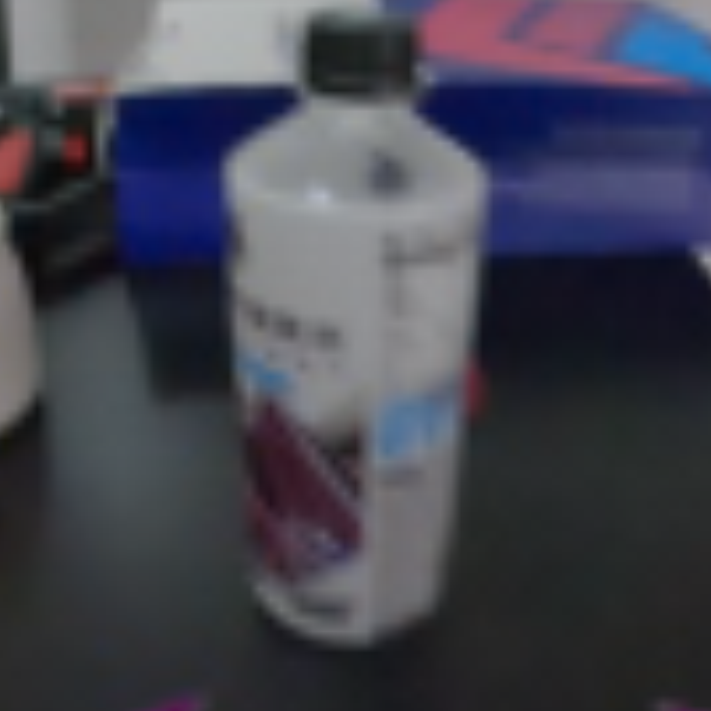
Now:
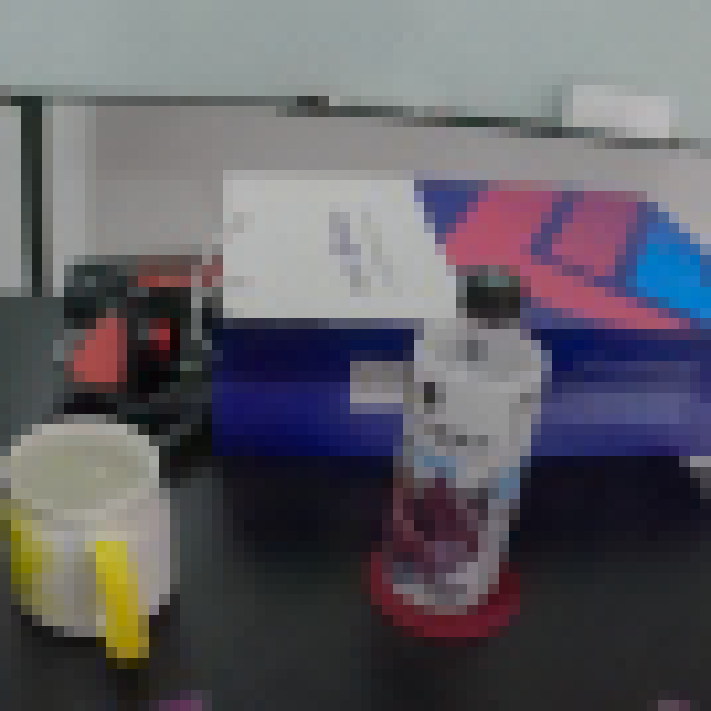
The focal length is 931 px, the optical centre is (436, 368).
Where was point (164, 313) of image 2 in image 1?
[80, 124]
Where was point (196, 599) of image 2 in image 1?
[69, 408]
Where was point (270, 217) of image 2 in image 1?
[205, 26]
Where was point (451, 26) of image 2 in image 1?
out of view
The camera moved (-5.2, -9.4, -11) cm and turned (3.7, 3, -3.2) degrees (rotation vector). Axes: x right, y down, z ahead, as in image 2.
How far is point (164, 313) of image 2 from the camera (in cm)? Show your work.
Same point in image 1: (80, 124)
Lens distortion: too large to triangulate
Depth by eye ≈ 67.3 cm
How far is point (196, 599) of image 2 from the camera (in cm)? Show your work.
Same point in image 1: (69, 408)
Lens distortion: too large to triangulate
Depth by eye ≈ 48.9 cm
